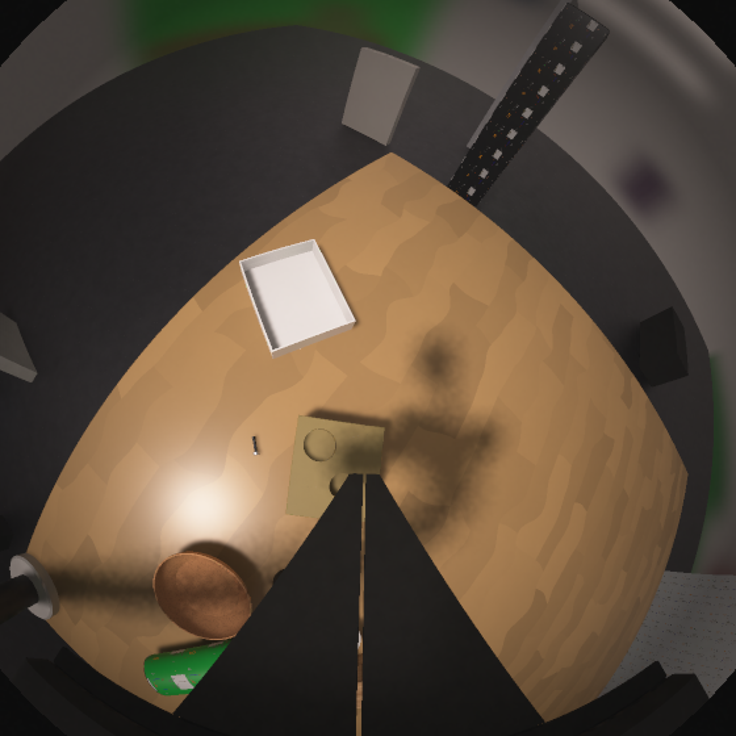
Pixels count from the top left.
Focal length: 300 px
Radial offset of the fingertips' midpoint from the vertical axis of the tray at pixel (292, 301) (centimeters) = 17.6
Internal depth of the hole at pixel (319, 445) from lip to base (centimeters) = 0.7
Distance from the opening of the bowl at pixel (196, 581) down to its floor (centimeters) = 2.6
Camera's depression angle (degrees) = 69
